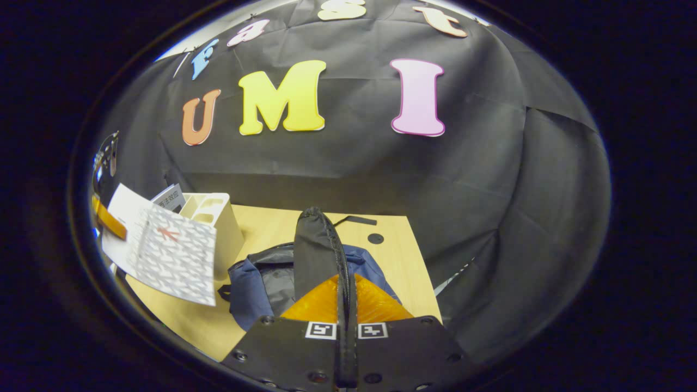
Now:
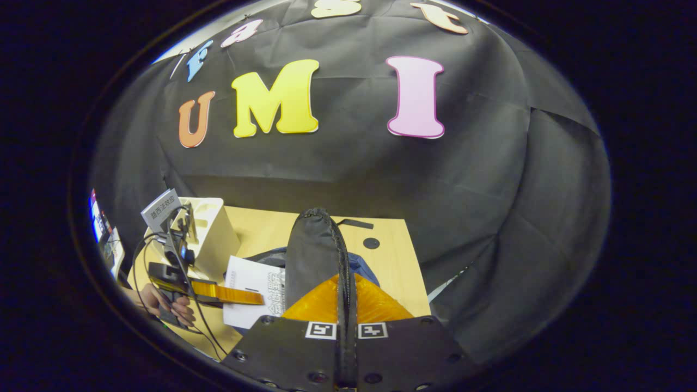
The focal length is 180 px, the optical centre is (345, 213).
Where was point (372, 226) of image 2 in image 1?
[376, 223]
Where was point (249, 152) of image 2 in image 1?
[255, 150]
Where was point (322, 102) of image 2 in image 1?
[329, 102]
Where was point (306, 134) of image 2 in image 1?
[312, 132]
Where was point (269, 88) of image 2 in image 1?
[276, 87]
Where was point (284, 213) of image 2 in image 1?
[287, 211]
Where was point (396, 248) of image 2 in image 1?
[400, 243]
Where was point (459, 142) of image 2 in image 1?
[459, 140]
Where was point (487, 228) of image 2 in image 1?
[487, 224]
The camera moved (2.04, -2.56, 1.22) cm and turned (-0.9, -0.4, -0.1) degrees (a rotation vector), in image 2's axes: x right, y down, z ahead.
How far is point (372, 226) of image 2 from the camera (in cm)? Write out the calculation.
Same point in image 1: (376, 223)
Lens distortion: small
Without the rotation = (376, 223) rotated by (0.9, 0.4, 0.1) degrees = (377, 220)
Parallax in y = 220 - 226 = -6 px, too small to triangulate
Estimated depth ≈ 66.3 cm
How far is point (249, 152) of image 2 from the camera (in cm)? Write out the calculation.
Same point in image 1: (255, 150)
Lens distortion: too large to triangulate
Estimated depth ≈ 57.7 cm
